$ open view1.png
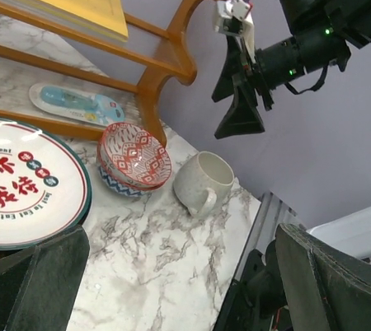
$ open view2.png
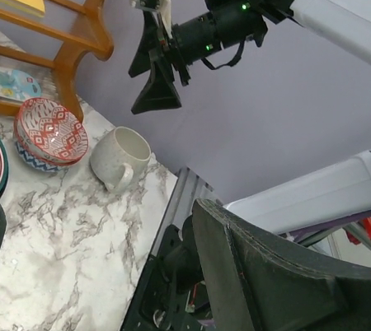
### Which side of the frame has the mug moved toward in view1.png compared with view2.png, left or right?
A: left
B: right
B

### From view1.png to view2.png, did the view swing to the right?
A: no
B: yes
B

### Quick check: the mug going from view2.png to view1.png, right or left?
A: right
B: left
A

